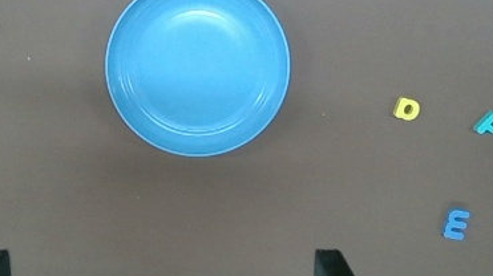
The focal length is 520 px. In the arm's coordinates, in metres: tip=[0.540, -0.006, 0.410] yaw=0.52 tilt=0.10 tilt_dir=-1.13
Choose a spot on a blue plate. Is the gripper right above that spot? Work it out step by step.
Blue plate: pixel (197, 67)
Spot straight below the gripper: (190, 52)
Gap right in the picture: about 0.007 m
Gap up in the picture: about -0.016 m
Picture right, in the arm's axes = (cos(yaw), sin(yaw)) = (cos(0.52), sin(0.52)) = (0.868, 0.497)
Picture up, in the arm's axes = (-sin(yaw), cos(yaw)) = (-0.497, 0.868)
Move = gap right * picture right + gap up * picture up = 0.007 * (0.868, 0.497) + (-0.016) * (-0.497, 0.868) = (0.014, -0.010) m
New position = tip + move = (0.540, -0.006) + (0.014, -0.010) = (0.554, -0.016) m
Distance to move = sqrt(0.014^2 + (-0.010)^2) = 0.017 m
Lined up (within 0.02 m)? 0.017 < 0.02, so yes
